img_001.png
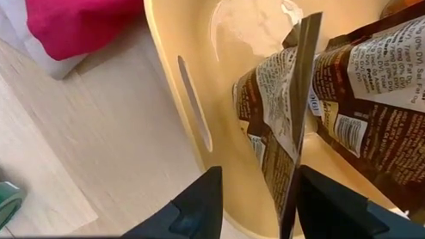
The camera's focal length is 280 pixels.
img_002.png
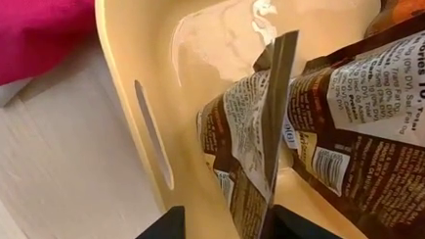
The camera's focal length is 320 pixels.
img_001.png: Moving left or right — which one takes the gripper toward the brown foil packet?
right
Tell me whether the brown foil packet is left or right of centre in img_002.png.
right
